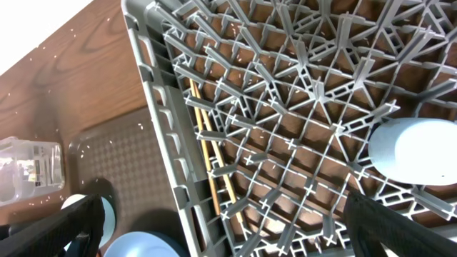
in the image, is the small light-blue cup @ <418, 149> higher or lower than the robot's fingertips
higher
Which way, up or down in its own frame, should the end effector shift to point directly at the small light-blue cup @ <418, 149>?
down
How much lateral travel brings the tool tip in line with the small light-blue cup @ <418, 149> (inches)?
right by 6.6
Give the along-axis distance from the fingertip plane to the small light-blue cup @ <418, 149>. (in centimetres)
10.3
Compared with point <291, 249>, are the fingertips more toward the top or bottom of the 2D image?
top
